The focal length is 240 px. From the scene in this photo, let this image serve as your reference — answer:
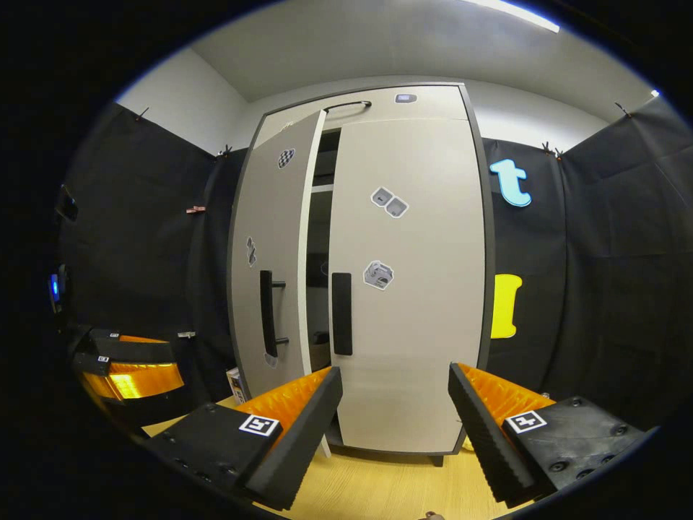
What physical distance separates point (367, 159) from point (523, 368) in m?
1.097

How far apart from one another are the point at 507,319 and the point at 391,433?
71.8 cm

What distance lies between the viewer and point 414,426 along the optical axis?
0.315m

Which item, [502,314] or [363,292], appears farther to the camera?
[502,314]

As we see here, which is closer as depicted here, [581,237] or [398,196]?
[398,196]

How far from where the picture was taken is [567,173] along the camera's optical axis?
2.040 feet

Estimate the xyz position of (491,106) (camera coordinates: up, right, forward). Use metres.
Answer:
(1.011, 0.742, 0.820)

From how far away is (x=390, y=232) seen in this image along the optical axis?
343 millimetres

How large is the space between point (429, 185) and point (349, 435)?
0.574 metres

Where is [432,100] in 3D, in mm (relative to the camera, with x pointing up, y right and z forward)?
(402, 162, 364)

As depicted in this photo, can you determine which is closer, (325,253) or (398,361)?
(398,361)

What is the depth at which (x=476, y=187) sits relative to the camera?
0.311 metres

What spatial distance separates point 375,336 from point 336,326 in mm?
62

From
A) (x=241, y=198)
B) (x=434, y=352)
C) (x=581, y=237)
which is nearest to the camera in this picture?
(x=434, y=352)

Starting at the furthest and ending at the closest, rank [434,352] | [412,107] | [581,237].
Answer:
[581,237]
[412,107]
[434,352]

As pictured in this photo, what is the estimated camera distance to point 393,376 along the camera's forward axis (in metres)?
0.332

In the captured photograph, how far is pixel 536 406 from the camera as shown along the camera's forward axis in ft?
0.175

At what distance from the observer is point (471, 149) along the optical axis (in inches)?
12.40

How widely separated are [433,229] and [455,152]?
0.547 feet

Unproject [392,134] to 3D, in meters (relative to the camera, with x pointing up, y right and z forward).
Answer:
(0.257, 0.070, 0.353)

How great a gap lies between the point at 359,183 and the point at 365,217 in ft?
0.223

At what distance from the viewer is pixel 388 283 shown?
0.340 meters

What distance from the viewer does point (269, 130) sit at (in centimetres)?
49.6
